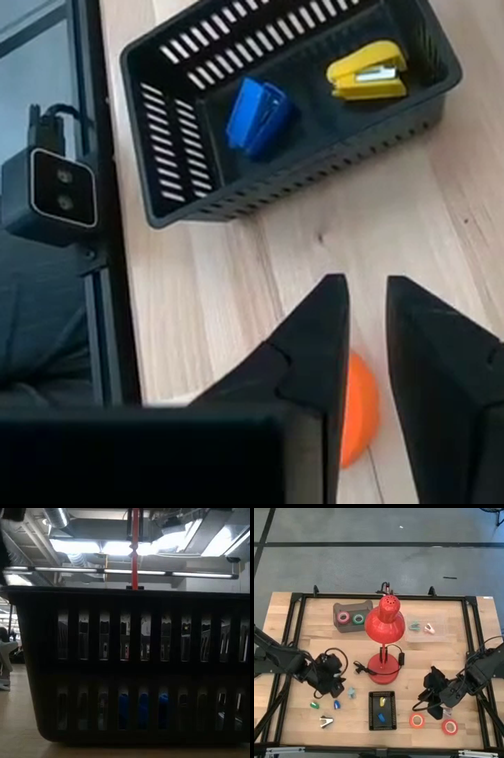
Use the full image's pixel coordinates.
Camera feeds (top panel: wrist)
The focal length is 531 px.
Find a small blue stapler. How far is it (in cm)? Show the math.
Position in the image: (261, 115)
Endpoints: (241, 150), (273, 86)
Size in pixels = √((273 - 241)² + (150 - 86)²) = 72 px
Physical size ≈ 3.8 cm
Depth = focal length · physical size / size in pixels = 531 · 3.8 / 72 = 28.0 cm
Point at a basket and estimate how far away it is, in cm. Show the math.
Position in the image: (176, 162)
Endpoints: (136, 146), (428, 0)
Size in pixels = √((428 - 136)² + (146 - 0)²) = 326 px
Physical size ≈ 15.6 cm
Depth = focal length · physical size / size in pixels = 531 · 15.6 / 326 = 25.4 cm
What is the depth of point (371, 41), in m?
0.289
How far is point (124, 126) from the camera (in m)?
0.354
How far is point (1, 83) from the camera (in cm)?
178.2
